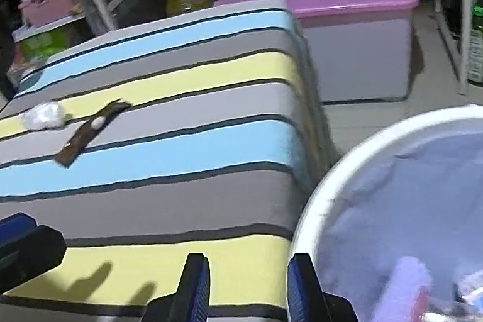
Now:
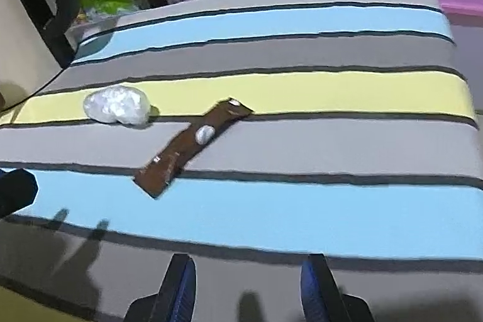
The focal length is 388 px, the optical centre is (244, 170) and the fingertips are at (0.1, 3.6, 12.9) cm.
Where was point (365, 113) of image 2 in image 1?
[205, 90]
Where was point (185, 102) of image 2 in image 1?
[89, 107]
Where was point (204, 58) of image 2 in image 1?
[104, 76]
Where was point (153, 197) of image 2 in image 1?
[66, 167]
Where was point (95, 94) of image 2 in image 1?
[29, 111]
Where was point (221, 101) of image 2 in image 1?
[111, 101]
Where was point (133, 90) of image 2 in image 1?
[54, 103]
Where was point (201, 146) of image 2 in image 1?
[96, 130]
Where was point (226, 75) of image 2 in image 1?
[118, 85]
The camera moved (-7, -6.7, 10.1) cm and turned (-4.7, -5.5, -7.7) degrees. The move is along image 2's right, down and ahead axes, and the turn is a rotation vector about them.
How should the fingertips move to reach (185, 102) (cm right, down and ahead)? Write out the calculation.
In image 1: (89, 107)
Lens distortion: too large to triangulate
Depth ≈ 29.9 cm
Right of the camera ≈ -4.7 cm
Down from the camera ≈ -5.4 cm
Offset = (right, down, depth) - fingertips = (-4.7, -5.4, 29.9) - (0.1, 3.6, 12.9) = (-4.8, -9.0, 17.0) cm
Between the fingers? no
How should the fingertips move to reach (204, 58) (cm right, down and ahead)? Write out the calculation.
In image 1: (104, 76)
Lens distortion: too large to triangulate
Depth ≈ 33.6 cm
Right of the camera ≈ -3.7 cm
Down from the camera ≈ -10.1 cm
Offset = (right, down, depth) - fingertips = (-3.7, -10.1, 33.6) - (0.1, 3.6, 12.9) = (-3.8, -13.7, 20.7) cm
Between the fingers? no
